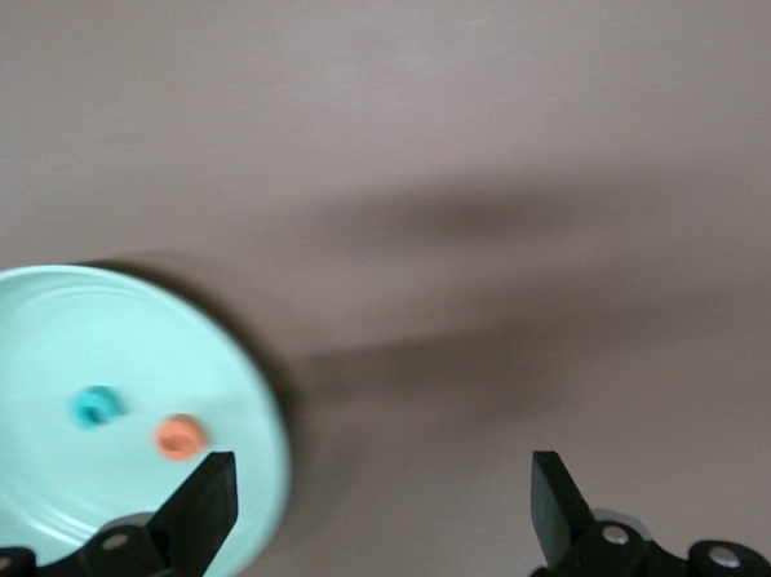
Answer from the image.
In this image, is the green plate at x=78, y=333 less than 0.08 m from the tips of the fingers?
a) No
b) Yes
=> a
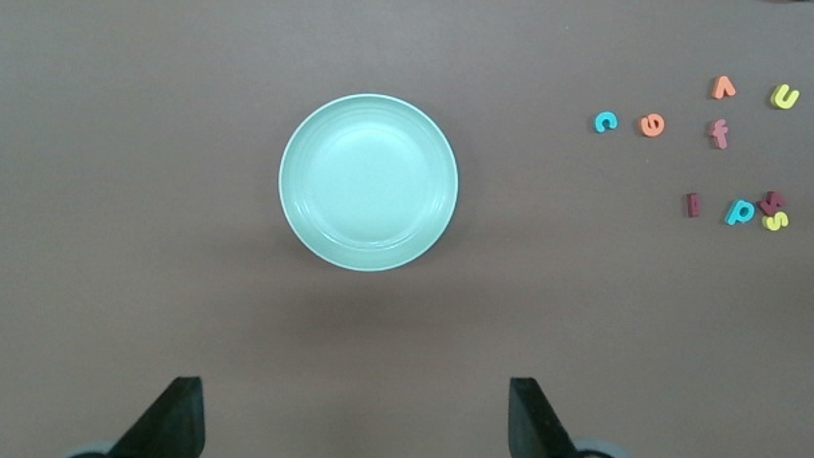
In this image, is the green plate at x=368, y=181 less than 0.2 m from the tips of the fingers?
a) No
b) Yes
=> a
